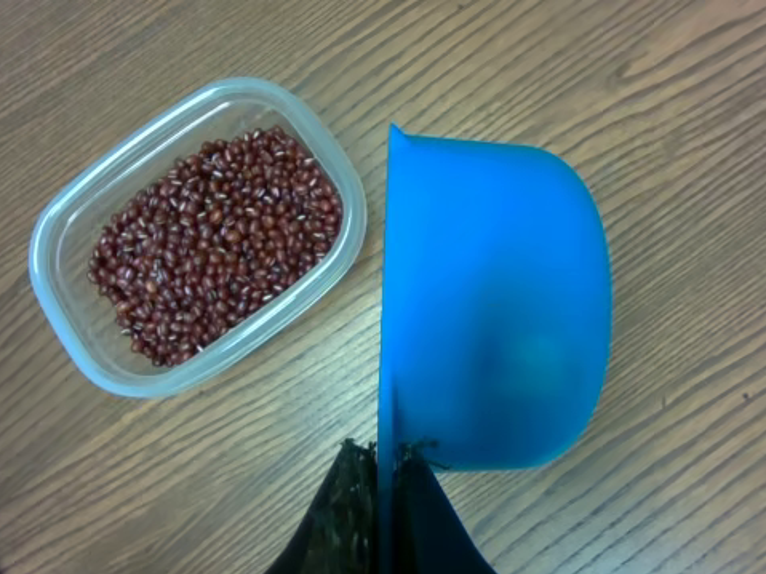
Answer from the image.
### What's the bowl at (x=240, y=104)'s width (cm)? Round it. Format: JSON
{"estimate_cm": 16}

